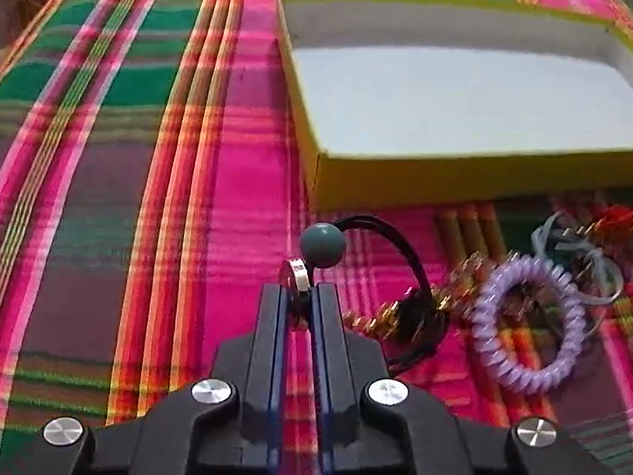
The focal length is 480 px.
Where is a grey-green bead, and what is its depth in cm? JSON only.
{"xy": [324, 240], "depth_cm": 13.6}
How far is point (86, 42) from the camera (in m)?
0.279
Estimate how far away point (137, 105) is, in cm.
24.2
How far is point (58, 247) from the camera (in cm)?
17.8
